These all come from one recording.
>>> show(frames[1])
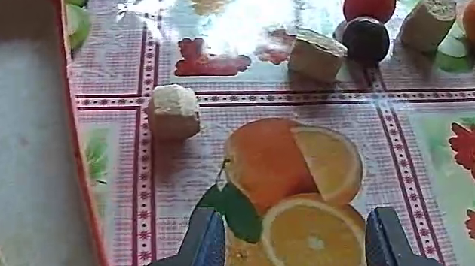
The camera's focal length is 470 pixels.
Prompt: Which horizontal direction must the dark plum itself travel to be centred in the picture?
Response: left

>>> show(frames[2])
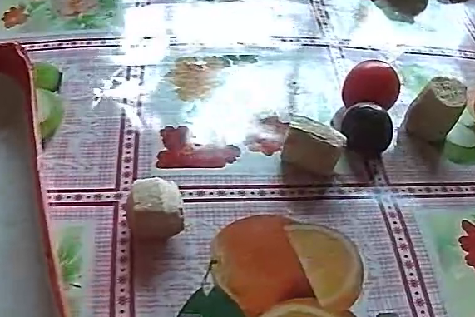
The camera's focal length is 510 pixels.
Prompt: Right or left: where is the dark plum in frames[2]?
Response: right

